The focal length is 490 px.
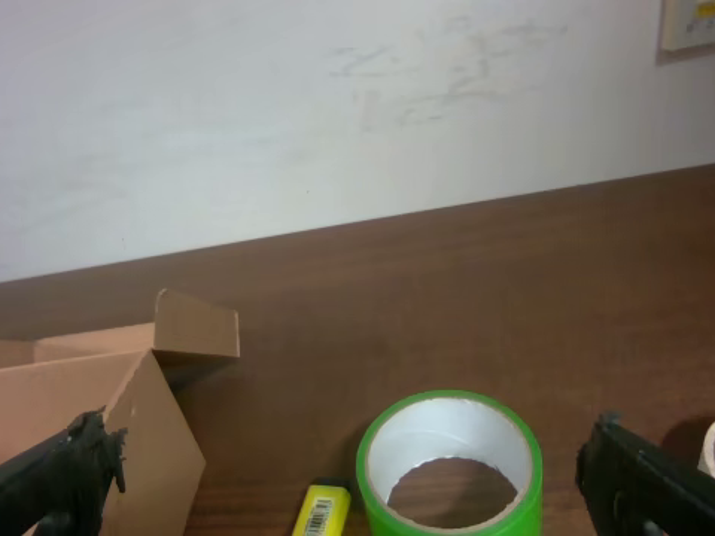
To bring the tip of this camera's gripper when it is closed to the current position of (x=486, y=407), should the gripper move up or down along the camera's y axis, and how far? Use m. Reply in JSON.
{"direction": "down", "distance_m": 0.040}

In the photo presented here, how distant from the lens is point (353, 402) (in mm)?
347

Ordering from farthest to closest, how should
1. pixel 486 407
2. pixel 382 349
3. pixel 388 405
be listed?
pixel 382 349, pixel 388 405, pixel 486 407

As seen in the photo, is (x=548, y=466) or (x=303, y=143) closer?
(x=548, y=466)

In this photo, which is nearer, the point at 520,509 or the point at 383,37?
the point at 520,509

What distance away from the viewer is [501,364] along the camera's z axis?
13.96 inches

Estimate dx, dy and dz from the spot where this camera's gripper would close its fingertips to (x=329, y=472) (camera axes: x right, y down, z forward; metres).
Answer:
(-0.015, 0.092, 0.203)

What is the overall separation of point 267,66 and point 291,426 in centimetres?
40.1

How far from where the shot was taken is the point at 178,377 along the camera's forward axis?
410 millimetres

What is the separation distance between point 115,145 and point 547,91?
20.46 inches

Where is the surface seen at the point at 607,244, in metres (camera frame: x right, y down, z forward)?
(0.243, -0.022, 0.473)

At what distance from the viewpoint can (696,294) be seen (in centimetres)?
38.4

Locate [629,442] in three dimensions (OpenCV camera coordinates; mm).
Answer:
(45, 29, 81)

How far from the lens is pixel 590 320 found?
0.379 metres

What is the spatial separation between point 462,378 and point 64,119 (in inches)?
21.54

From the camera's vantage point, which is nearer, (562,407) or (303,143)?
(562,407)

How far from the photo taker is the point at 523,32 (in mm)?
528

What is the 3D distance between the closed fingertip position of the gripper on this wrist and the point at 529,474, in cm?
16.0

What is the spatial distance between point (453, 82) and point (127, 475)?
0.499m

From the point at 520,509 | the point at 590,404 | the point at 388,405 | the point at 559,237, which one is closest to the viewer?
the point at 520,509

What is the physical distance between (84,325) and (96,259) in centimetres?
17.4

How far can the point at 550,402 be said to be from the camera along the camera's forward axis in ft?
1.031

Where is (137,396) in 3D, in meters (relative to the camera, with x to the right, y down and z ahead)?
(-0.118, 0.069, 0.257)

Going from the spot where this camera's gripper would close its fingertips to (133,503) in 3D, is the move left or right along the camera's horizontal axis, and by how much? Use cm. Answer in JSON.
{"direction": "left", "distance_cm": 11.1}

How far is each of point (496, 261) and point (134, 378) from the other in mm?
348

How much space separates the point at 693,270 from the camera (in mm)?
412

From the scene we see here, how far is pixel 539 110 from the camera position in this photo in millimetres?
567
